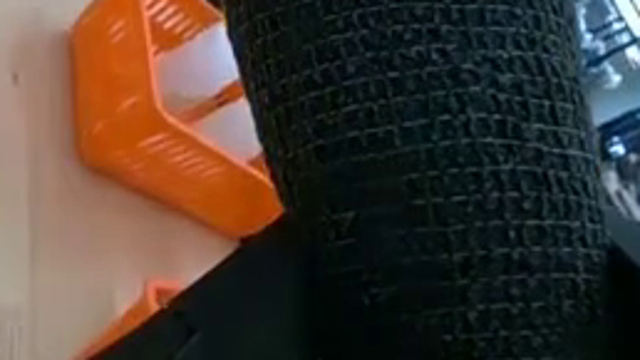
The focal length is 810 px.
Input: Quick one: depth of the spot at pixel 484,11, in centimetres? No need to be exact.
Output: 9 cm
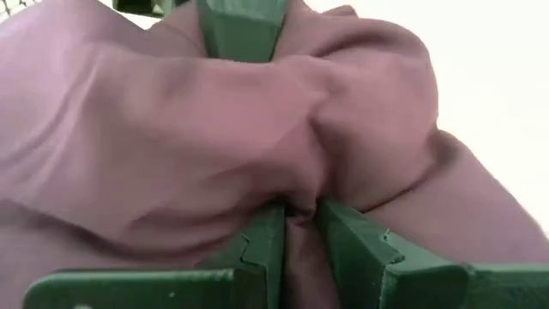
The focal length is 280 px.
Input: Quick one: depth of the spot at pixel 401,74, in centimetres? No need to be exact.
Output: 12 cm
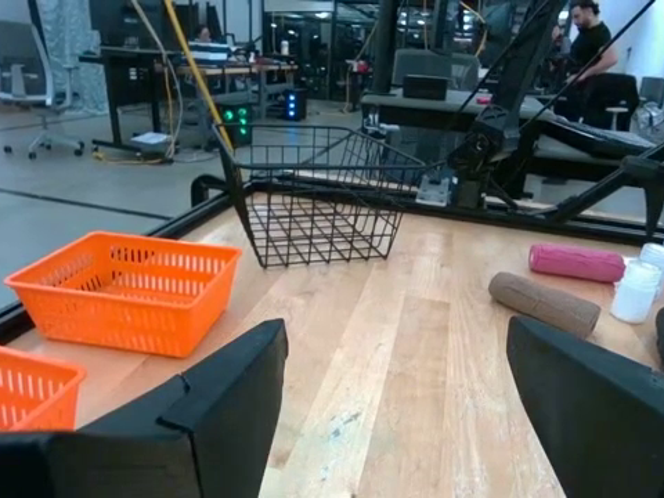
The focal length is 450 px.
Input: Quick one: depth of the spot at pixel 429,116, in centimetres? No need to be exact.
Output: 107 cm
